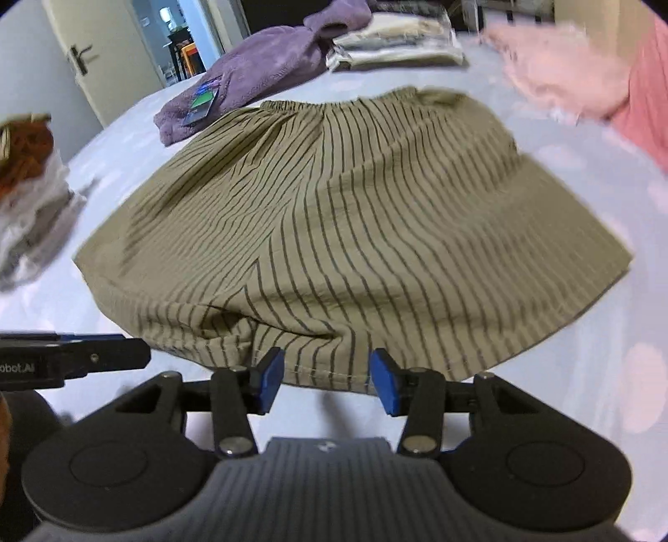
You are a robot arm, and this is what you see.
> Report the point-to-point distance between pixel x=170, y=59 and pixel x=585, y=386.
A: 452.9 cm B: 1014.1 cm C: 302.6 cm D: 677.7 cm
A
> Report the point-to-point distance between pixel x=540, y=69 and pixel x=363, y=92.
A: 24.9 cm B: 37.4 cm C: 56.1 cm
B
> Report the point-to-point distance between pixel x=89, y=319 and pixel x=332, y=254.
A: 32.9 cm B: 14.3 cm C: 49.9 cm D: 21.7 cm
A
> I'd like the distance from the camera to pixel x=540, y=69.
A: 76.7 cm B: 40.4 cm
B
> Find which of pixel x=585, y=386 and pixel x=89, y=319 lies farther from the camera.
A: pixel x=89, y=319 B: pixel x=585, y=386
A
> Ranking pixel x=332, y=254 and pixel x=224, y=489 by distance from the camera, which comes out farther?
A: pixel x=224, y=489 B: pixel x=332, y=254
B
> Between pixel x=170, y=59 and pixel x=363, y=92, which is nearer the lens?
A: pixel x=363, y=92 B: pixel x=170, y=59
A
